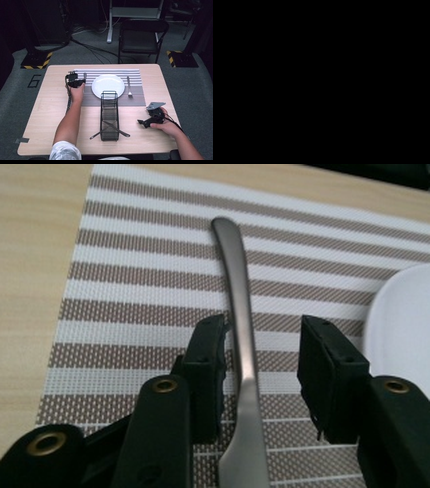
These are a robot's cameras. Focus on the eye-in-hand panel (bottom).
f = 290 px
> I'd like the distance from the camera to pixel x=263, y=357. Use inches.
5.8 in
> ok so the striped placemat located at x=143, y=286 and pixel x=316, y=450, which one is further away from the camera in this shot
the striped placemat located at x=143, y=286
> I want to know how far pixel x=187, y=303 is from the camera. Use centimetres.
15.3 cm
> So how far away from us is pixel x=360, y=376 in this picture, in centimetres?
7.1 cm
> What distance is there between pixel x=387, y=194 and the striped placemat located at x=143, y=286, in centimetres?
23.6 cm
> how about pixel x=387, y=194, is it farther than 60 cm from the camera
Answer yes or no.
no
